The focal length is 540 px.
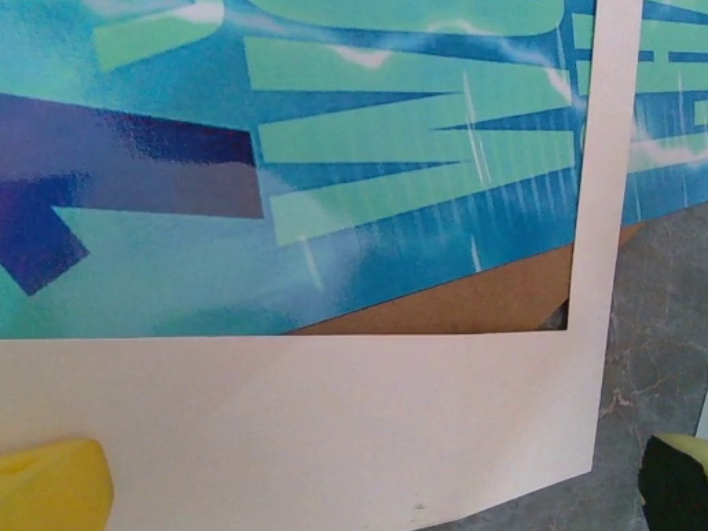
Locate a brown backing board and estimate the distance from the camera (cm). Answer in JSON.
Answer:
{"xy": [483, 307], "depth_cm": 14.9}

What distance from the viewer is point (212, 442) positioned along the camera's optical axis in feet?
0.353

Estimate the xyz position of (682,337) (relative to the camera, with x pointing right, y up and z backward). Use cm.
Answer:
(13.4, -2.9, -21.6)

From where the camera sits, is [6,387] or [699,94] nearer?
[6,387]

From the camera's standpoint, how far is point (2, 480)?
0.076 meters

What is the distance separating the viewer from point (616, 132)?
0.178m

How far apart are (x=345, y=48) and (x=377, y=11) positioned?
0.013m

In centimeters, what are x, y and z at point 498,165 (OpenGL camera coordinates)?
(4.0, 2.7, -14.8)

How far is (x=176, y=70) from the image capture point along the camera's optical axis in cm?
10.0

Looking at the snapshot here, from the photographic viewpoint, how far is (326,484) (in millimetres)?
124

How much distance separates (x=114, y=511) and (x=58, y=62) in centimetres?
7.9

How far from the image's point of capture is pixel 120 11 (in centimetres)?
9.4

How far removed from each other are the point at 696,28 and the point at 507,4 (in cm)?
10.8

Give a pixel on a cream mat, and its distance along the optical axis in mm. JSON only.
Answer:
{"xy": [277, 456], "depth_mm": 116}

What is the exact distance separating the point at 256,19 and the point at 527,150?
8.5cm

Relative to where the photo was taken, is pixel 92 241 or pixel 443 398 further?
pixel 443 398

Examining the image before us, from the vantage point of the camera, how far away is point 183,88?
0.331 feet

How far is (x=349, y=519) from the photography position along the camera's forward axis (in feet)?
0.420

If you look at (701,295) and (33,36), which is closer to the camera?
(33,36)
